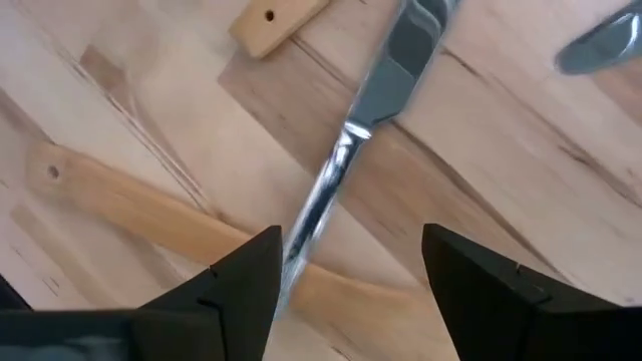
How far apart are the silver knife near (345, 159) and the pale wooden utensil near (150, 221) in real space, point to point?
a. 4 inches
b. 8 inches
c. 2 inches
=> a
How far apart are point (220, 83) and point (486, 344) in real space, point to point?
a. 58 inches
b. 12 inches
c. 5 inches
d. 26 inches
=> c
How far apart are point (499, 144) and point (126, 57) in real space, point to point?
a. 7 inches
b. 4 inches
=> a
How far apart are point (342, 152) and point (623, 52) in real space, point to point?
a. 10 inches
b. 6 inches
c. 4 inches
=> c
What depth does the camera see point (342, 152) at?
a. 10 inches
b. 5 inches
=> b
Which is nearer to the camera, would you say: the pale wooden utensil near (150, 221) or the silver knife near (345, 159)?
a. the pale wooden utensil
b. the silver knife
=> b
In this image, which is closer: point (486, 344) or point (126, 57)?
a. point (486, 344)
b. point (126, 57)
=> a
